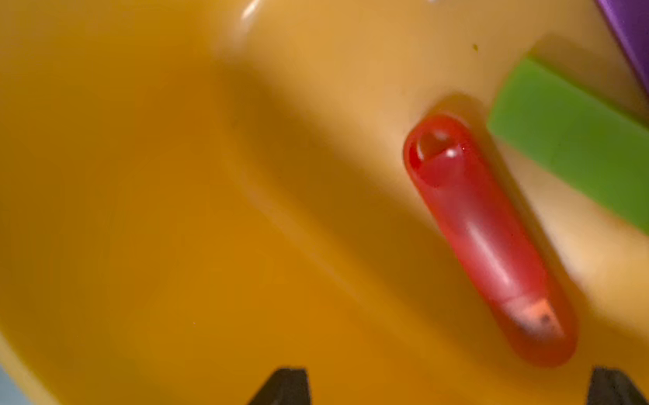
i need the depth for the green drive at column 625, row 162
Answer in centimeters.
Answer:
Maybe 10.2cm.
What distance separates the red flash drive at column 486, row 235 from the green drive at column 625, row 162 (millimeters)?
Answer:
Roughly 36mm.
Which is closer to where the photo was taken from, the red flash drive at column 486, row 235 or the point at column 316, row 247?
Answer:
The red flash drive at column 486, row 235 is closest.
